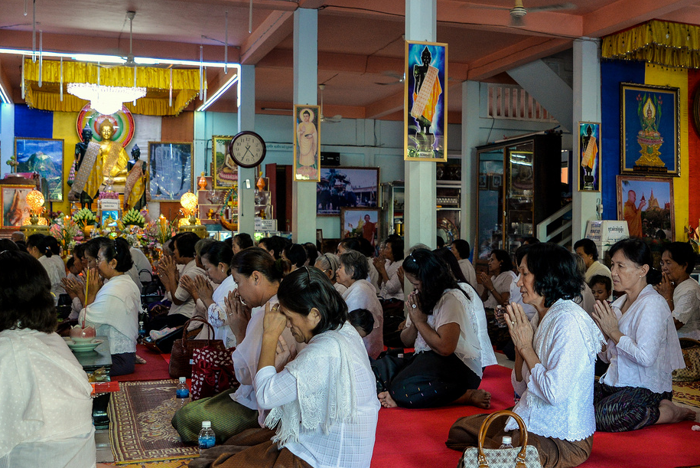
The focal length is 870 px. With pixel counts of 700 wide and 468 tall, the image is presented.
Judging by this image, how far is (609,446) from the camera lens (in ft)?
15.0

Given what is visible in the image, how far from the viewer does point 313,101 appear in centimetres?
1103

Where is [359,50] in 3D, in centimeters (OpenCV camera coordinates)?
(19, -318, 1529)

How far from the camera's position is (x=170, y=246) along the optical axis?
9127mm

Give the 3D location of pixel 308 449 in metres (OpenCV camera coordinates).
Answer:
(-0.17, 0.92, 3.75)

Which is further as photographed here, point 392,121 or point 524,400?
point 392,121

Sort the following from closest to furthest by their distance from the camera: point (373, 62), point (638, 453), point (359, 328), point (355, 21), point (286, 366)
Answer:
point (286, 366), point (638, 453), point (359, 328), point (355, 21), point (373, 62)

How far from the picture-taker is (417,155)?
7.75 meters

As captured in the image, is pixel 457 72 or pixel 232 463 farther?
pixel 457 72

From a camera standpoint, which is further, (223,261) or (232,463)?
(223,261)

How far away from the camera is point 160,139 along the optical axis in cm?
2076

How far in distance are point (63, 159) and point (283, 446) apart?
1708 cm

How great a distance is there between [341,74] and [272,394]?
14.3 metres

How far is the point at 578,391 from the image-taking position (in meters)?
3.96

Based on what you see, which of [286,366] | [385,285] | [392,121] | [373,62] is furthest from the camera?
[392,121]

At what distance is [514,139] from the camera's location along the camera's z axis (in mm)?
15533

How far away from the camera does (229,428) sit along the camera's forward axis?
4.57 meters

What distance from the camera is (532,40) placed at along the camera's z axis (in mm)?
13556

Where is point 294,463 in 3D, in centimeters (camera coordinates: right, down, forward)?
(-23, 98, 375)

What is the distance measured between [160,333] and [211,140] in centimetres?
1297

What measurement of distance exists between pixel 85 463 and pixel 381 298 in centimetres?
556

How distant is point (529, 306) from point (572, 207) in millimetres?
6802

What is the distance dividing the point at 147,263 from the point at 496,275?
429cm
